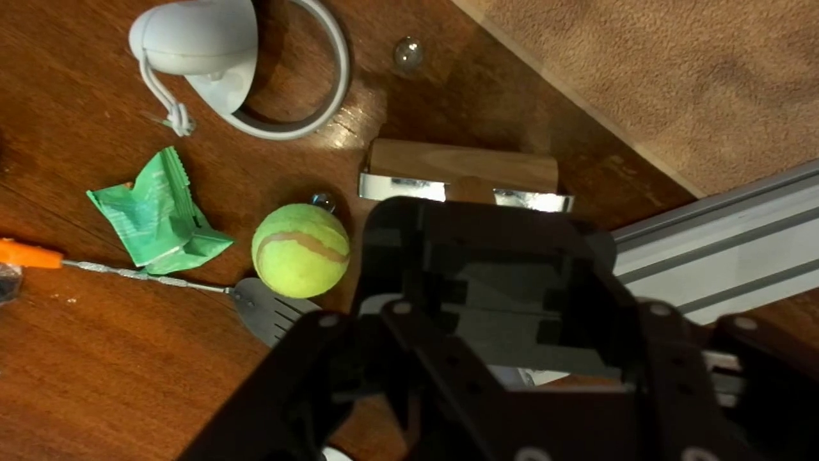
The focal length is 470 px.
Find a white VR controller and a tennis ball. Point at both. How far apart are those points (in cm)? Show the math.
White VR controller: at (199, 38), depth ≈ 20.2 cm
Tennis ball: at (300, 253), depth ≈ 28.9 cm
Offset across the image ≈ 9.9 cm
Depth offset = 28.9 − 20.2 = 8.7 cm
Distance = √(offset across the image² + depth offset²) = √(9.9² + 8.7²) = 13.2 cm
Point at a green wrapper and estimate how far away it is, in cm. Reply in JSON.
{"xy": [157, 218], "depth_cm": 29.2}
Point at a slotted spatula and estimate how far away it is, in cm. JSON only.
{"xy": [258, 307], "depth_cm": 35.1}
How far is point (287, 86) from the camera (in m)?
0.313
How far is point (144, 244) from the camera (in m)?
0.295
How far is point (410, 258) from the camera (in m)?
0.160
